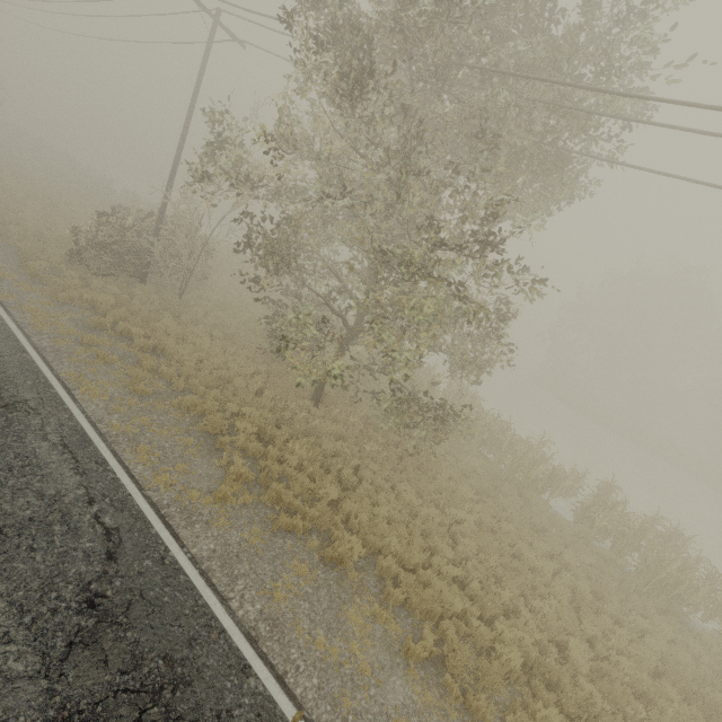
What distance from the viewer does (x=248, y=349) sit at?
1619 centimetres

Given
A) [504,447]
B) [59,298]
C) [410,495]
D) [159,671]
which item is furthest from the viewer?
[504,447]

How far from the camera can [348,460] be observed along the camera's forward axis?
37.0ft

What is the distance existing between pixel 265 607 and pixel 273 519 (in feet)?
6.72

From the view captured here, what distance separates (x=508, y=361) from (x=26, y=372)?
13.5 metres

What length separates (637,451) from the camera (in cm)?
3023

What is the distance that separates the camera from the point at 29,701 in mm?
4285

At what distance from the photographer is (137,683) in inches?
190

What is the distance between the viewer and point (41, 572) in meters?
5.49

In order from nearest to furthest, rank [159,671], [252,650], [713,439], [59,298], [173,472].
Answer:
1. [159,671]
2. [252,650]
3. [173,472]
4. [59,298]
5. [713,439]

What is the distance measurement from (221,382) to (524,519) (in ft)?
38.8

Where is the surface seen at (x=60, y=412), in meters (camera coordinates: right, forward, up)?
(-7.10, 8.53, -1.21)

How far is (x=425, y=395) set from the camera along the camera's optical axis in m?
11.2

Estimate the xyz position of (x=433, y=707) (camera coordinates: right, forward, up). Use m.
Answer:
(1.26, 6.23, -5.99)

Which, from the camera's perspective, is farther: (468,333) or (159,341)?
(159,341)

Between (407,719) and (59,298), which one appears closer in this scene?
(407,719)

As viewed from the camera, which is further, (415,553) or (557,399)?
(557,399)

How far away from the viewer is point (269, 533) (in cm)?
801

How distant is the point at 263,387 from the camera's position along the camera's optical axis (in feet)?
46.1

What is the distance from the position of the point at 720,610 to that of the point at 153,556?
17103 millimetres
